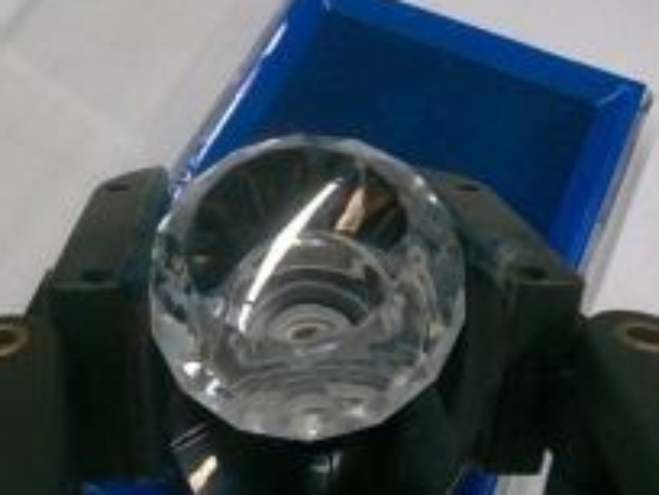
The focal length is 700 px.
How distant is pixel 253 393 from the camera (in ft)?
0.285

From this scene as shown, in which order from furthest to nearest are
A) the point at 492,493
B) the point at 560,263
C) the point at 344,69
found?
the point at 344,69
the point at 492,493
the point at 560,263

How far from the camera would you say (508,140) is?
158 millimetres

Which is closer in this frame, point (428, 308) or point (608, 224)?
point (428, 308)

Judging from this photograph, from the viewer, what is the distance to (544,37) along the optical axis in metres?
0.191

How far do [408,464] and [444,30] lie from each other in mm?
107

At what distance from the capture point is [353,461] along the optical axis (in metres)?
0.102

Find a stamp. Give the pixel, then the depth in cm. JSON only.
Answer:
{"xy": [305, 312], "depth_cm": 9.5}

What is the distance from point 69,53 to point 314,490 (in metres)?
0.137

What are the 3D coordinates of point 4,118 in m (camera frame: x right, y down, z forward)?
(-0.083, -0.033, 0.172)

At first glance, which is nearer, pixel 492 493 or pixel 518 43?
pixel 492 493

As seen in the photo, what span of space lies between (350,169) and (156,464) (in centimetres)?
4.8

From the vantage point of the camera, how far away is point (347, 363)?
0.293ft

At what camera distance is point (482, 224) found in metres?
0.099

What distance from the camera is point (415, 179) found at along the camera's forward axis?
10.1 centimetres

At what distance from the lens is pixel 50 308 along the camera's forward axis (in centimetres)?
7.8

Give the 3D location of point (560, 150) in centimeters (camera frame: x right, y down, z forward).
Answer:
(4.9, -2.1, 15.8)
